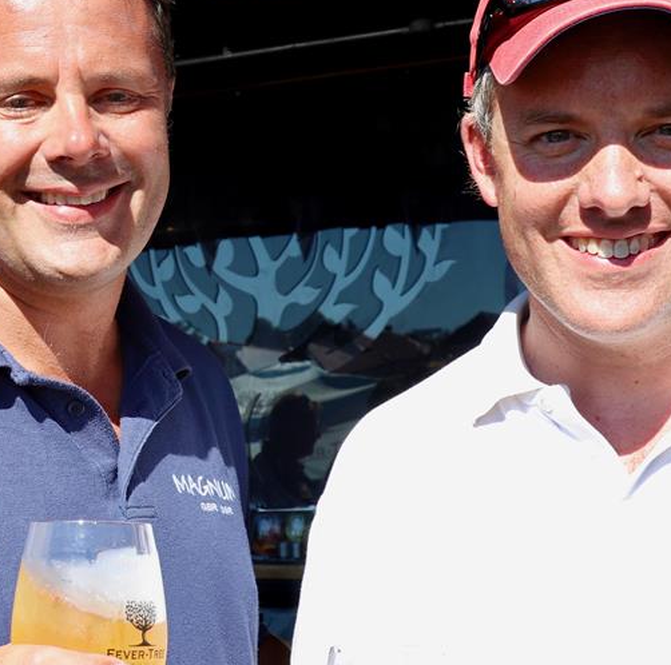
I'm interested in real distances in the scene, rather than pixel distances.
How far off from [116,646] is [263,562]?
336 centimetres

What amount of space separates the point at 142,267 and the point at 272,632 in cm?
158

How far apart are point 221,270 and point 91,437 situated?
10.9 ft

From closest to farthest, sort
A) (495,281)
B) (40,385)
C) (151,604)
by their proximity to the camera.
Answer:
(151,604), (40,385), (495,281)

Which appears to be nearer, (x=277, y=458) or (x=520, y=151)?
(x=520, y=151)

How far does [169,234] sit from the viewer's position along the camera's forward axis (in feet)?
17.1

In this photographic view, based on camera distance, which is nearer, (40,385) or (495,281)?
(40,385)

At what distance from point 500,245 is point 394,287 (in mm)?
425

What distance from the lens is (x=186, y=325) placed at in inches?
204

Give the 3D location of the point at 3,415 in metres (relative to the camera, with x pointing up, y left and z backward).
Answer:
(-0.11, 0.45, -1.78)

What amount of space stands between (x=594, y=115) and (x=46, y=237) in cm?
77

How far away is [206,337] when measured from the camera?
5140mm

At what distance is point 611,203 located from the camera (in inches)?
70.2

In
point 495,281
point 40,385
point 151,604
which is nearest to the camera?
point 151,604

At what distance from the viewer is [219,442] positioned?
2.15m

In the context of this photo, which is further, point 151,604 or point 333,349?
point 333,349

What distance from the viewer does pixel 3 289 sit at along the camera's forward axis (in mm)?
1905

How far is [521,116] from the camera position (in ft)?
6.10

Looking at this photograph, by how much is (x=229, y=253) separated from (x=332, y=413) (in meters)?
0.78

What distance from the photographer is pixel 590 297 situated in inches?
71.3

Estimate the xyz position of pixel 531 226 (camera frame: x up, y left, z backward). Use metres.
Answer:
(0.15, -0.27, -1.85)

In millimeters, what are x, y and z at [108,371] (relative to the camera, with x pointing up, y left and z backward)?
(-61, 352, -2038)

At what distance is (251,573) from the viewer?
2.05 meters
